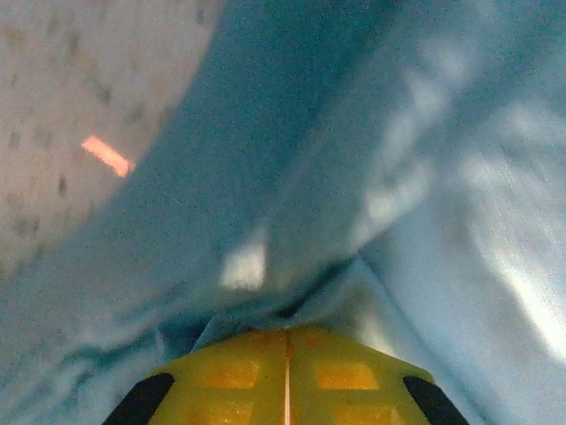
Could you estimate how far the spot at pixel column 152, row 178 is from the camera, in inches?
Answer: About 2.8 in from the camera.
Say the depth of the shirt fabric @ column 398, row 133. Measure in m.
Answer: That's 0.068 m.
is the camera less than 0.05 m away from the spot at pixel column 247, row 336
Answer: no
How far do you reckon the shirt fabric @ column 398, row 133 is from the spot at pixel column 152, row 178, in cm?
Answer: It comes to 5.1 cm.
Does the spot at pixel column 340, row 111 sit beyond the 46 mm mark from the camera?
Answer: yes
